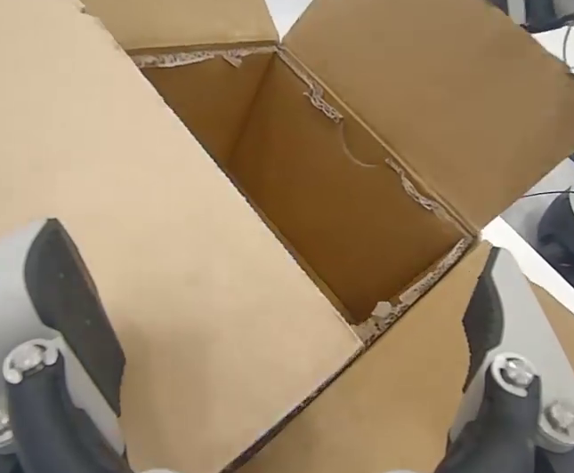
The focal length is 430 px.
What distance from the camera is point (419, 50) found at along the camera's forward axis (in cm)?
32.5

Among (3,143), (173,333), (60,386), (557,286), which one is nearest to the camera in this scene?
(60,386)

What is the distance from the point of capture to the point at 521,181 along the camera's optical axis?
31.7 centimetres

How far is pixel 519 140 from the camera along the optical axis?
312mm

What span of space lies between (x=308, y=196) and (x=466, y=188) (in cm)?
14.0

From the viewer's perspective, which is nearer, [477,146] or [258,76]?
[477,146]

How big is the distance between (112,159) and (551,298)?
28.6 cm

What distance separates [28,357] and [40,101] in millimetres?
146

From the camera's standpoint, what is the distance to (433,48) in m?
0.321

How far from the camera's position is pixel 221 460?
0.421ft

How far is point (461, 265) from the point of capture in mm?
274

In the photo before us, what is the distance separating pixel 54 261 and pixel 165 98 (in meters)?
0.262

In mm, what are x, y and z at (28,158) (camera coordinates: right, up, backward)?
(-105, 32, -168)

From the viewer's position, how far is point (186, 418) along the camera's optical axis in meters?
0.129

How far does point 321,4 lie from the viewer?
1.156 feet

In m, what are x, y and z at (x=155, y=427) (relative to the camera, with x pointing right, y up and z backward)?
(-0.039, -0.056, -0.124)

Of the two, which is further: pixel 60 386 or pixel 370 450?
pixel 370 450

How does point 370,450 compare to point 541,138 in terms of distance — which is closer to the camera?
point 370,450

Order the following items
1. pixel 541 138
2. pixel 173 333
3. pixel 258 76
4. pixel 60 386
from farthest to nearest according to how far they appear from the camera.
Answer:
1. pixel 258 76
2. pixel 541 138
3. pixel 173 333
4. pixel 60 386

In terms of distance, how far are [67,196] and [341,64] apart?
0.266 metres

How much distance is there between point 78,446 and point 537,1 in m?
0.375

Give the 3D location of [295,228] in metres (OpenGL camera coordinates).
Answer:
(0.010, 0.008, -0.428)

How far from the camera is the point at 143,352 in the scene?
132 millimetres
